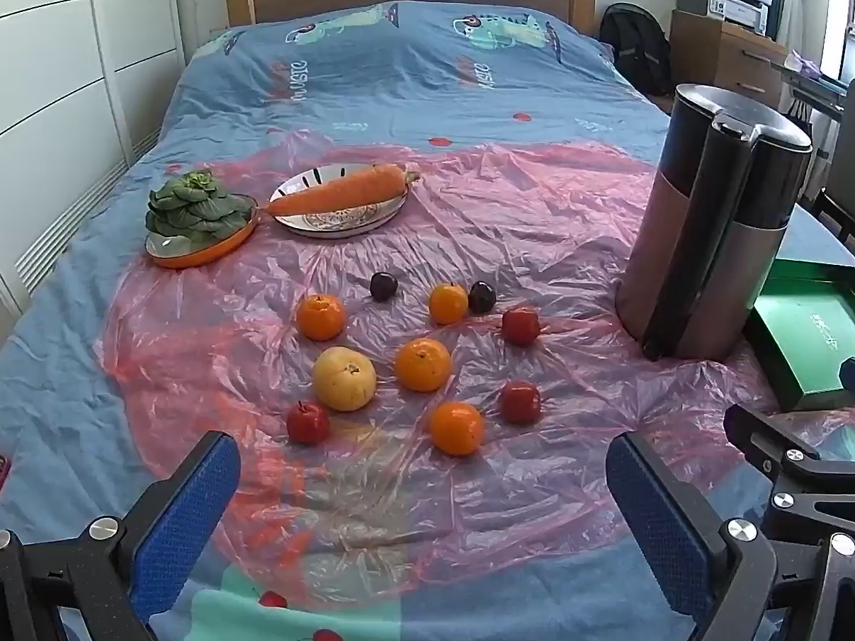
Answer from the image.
- is the yellow pear-like fruit at [344, 379] more than 0.08 m across
= No.
- the spot where the yellow pear-like fruit at [344, 379] is: what camera-relative move (left/right, up/down, forward/back) gets the carrot at [339, 193] there? Use metres. Use signs: + is right and down and forward.
= +0.045, +0.203, -0.213
